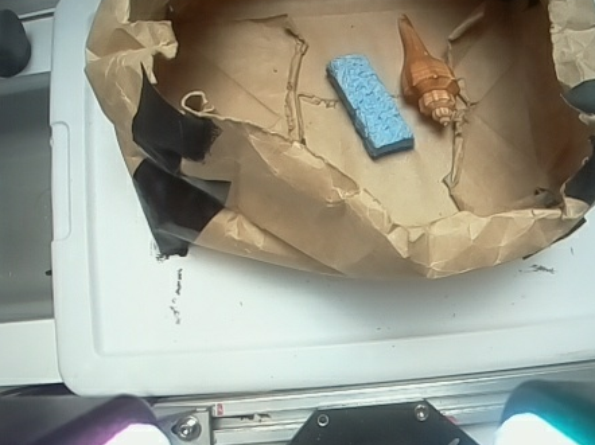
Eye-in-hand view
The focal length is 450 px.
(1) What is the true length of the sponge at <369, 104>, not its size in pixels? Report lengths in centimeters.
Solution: 7.4 cm
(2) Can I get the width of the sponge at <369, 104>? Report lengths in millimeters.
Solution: 30 mm
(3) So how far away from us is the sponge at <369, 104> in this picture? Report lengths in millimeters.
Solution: 290 mm
